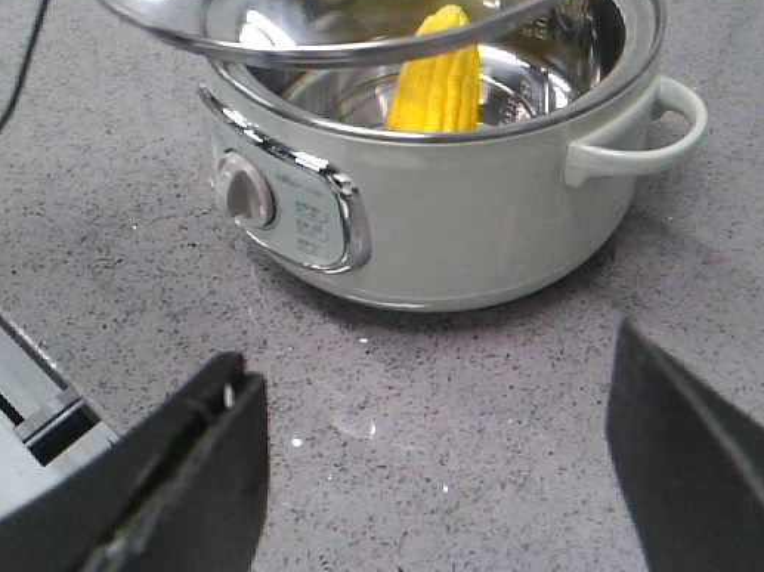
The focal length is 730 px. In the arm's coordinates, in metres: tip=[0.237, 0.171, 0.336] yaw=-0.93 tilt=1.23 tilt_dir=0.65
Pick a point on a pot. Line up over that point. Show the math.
Pot: pixel (454, 218)
Going straight down, the gripper lands: below the picture
Error right in the picture ~ 0.008 m
Error up in the picture ~ 0.173 m
Picture right, in the arm's axes = (cos(yaw), sin(yaw)) = (cos(-0.93), sin(-0.93)) = (0.598, -0.802)
Picture up, in the arm's axes = (-sin(yaw), cos(yaw)) = (0.802, 0.598)
Move = error right * picture right + error up * picture up = 0.008 * (0.598, -0.802) + 0.173 * (0.802, 0.598) = (0.144, 0.097) m
New position = tip + move = (0.237, 0.171) + (0.144, 0.097) = (0.381, 0.268) m
Distance to move = sqrt(0.144**2 + 0.097**2) = 0.174 m
Lined up before the move (within 0.02 m)? 0.174 >= 0.02, so no
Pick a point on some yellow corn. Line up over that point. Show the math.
Yellow corn: pixel (436, 86)
Going straight down, the gripper lands: below the picture
Error right in the picture ~ 0.002 m
Error up in the picture ~ 0.270 m
Picture right, in the arm's axes = (cos(yaw), sin(yaw)) = (cos(-0.93), sin(-0.93)) = (0.598, -0.802)
Picture up, in the arm's axes = (-sin(yaw), cos(yaw)) = (0.802, 0.598)
Move = error right * picture right + error up * picture up = 0.002 * (0.598, -0.802) + 0.270 * (0.802, 0.598) = (0.218, 0.160) m
New position = tip + move = (0.237, 0.171) + (0.218, 0.160) = (0.455, 0.331) m
Distance to move = sqrt(0.218**2 + 0.160**2) = 0.270 m
Lined up before the move (within 0.02 m)? 0.270 >= 0.02, so no
